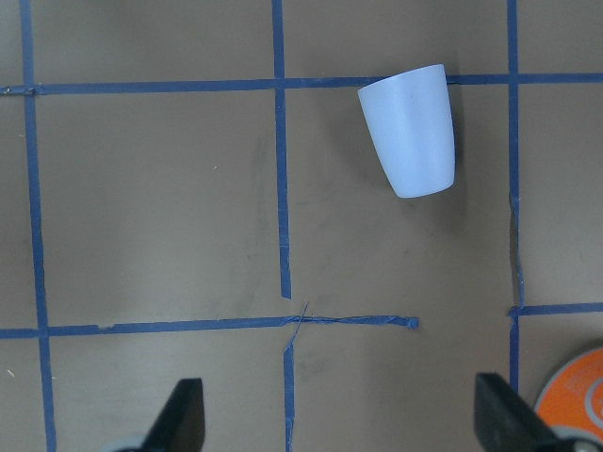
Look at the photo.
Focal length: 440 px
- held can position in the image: held can not found
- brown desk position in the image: (151, 208)
